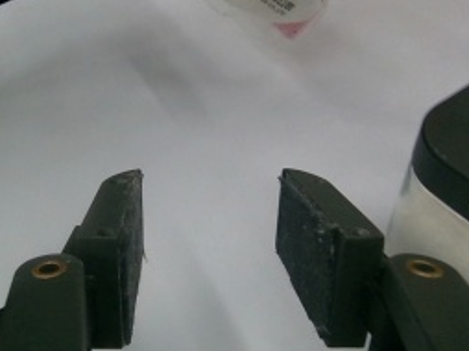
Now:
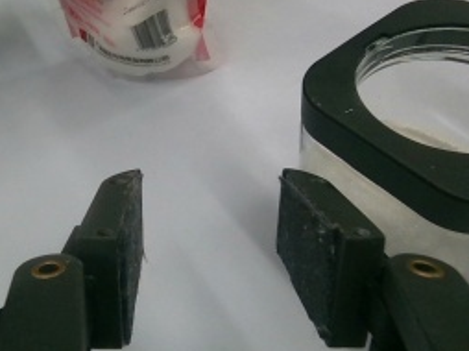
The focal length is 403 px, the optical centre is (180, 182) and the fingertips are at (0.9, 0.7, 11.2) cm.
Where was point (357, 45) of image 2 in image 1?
out of view
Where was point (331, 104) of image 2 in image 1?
[459, 157]
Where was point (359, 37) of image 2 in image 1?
out of view
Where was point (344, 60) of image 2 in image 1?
out of view
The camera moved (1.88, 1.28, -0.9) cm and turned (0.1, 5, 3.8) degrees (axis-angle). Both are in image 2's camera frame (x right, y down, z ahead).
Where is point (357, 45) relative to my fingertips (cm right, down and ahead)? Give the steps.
Match in image 1: out of view, so can't triangulate
Estimated depth ~ 13.7 cm
Right of the camera = (x - centre x) * depth / focal length = (357 - 180) * 13.7 / 403 = 6.0 cm
Down from the camera = (y - centre y) * depth / focal length = (45 - 182) * 13.7 / 403 = -4.7 cm
From the fingertips = (right, down, depth) - fingertips = (6.0, -4.7, 13.7) - (0.9, 0.7, 11.2) = (5.1, -5.4, 2.5) cm
If I closed now, would that point be between the fingertips? no
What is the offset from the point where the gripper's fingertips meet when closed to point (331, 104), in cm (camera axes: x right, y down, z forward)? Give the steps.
Match in image 1: (459, 157)
Lens distortion: small
Corrected for the turn = (459, 157) rotated by (-0.1, -5, -3.8) degrees = (408, 143)
Shift in x = 408 - 331 = 77 px
Pixels from centre = 408 - 180 = 228 px
Depth = (focal length * move right - pixels from centre * move ahead) / shift = (403 * 1.88 - 228 * (-0.9)) / 77 = (757.64 - (-205.2)) / 77 = 962.84 / 77 = 12.5 cm
Right of the camera = (x - centre x) * depth / focal length = (331 - 180) * 12.5 / 403 = 4.7 cm
Down from the camera = (y - centre y) * depth / focal length = (104 - 182) * 12.5 / 403 = -2.4 cm
From the fingertips = (right, down, depth) - fingertips = (4.7, -2.4, 12.5) - (0.9, 0.7, 11.2) = (3.8, -3.1, 1.3) cm
If I closed now, would that point be between the fingertips? no
